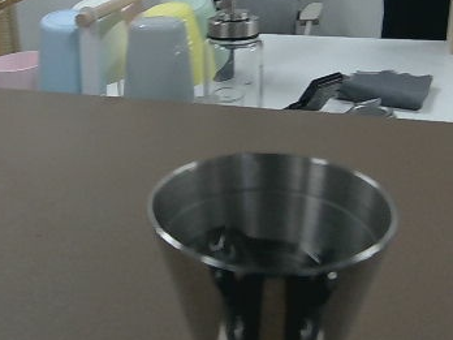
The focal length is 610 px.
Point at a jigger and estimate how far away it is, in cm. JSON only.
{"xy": [274, 244], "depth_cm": 17.6}
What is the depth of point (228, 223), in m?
0.18
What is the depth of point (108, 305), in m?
0.29
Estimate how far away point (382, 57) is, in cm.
103.6
